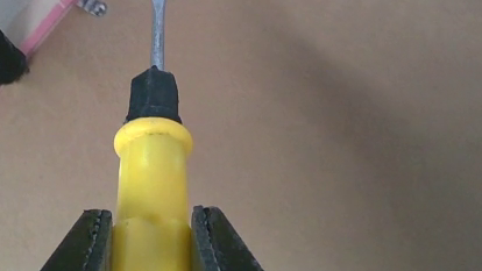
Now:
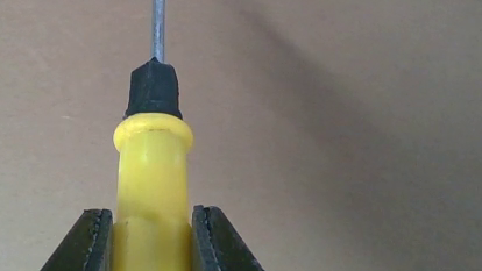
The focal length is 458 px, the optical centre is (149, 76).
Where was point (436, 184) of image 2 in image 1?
out of view
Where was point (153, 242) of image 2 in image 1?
moved
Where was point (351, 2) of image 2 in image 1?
[469, 73]
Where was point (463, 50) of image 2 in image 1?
out of view
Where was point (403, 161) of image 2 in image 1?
out of view
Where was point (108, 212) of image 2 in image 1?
on the gripper
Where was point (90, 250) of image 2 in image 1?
on the gripper
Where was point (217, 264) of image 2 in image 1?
on the gripper
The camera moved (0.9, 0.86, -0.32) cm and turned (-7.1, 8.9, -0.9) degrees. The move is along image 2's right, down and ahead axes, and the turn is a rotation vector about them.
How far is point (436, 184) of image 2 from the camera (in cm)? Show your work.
In image 1: out of view, so can't triangulate
Depth by eye ≈ 15.9 cm
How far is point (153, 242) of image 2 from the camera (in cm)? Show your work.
In image 1: it moved, so can't triangulate
Depth by eye ≈ 8.6 cm
